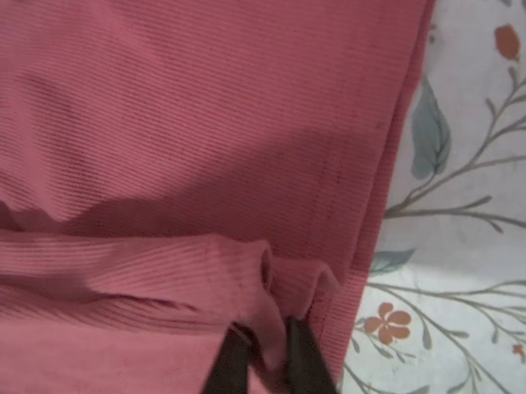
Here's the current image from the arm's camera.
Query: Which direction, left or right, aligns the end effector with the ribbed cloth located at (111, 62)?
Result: Left.
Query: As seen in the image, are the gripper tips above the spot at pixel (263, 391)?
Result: Yes.
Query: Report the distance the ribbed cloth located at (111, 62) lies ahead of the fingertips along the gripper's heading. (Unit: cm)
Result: ~5.1 cm.
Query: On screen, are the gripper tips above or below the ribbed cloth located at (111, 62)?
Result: Below.
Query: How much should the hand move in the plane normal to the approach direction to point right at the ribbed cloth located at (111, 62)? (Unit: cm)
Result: Left: 5.2 cm / up: 6.3 cm.
